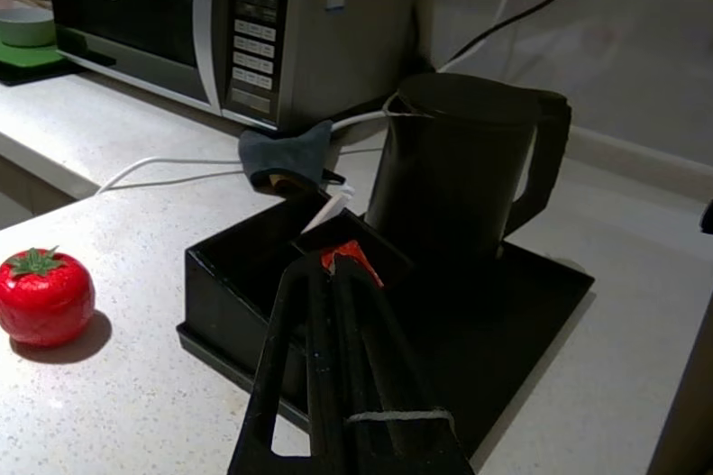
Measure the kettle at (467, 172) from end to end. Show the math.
Real size ≈ 16.1 cm
Opposite edges: (448, 261), (487, 79)
Size in the image = √((487 - 448)² + (261 - 79)²) = 186 px
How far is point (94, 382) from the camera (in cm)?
44.7
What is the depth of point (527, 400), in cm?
47.7
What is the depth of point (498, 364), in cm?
49.5
